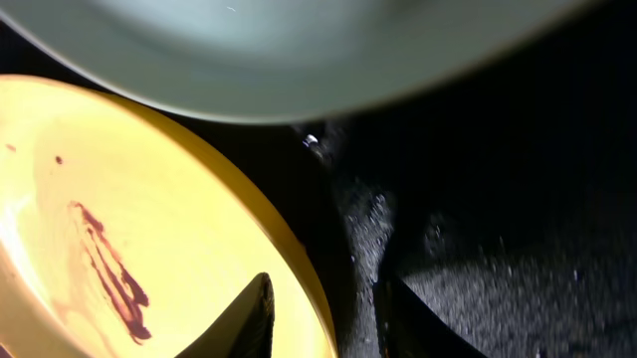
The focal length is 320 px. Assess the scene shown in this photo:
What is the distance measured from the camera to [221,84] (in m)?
0.087

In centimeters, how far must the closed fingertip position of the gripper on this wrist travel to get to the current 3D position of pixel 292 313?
2.3

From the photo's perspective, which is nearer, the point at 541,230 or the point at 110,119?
the point at 541,230

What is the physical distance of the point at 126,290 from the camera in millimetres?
141

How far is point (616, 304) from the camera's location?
8.3 centimetres

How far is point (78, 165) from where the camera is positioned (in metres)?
0.124

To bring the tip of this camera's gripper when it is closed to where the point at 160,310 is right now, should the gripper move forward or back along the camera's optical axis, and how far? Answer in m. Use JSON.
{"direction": "forward", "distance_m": 0.044}

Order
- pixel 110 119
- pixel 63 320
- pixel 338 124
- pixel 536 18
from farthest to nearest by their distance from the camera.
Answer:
pixel 63 320 → pixel 110 119 → pixel 338 124 → pixel 536 18

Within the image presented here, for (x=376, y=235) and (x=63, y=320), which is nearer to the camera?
(x=376, y=235)

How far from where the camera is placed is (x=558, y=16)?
0.065 meters

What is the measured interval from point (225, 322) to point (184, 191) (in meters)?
0.056

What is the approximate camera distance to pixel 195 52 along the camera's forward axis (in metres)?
0.089

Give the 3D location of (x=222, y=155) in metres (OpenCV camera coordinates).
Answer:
(-0.030, -0.007, 0.103)

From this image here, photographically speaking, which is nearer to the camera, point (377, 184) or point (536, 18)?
point (536, 18)

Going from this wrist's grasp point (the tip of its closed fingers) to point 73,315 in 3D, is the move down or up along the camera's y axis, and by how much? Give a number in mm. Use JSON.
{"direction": "down", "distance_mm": 35}

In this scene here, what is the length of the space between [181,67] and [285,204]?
0.164 feet

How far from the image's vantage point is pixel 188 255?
0.397 feet

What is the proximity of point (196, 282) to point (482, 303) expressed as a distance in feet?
0.329

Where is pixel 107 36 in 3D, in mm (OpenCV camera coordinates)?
(-59, -40, 91)

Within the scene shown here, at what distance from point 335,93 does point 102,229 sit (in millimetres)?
116

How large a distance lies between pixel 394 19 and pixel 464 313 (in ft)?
0.281

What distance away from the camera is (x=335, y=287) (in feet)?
0.358

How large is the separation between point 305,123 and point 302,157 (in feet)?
0.033

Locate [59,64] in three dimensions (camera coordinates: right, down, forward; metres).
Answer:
(-0.088, -0.039, 0.109)

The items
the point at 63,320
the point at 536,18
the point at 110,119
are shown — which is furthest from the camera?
the point at 63,320

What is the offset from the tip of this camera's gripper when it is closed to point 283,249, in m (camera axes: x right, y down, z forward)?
(-0.009, -0.014, -0.001)

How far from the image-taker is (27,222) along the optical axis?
0.149m
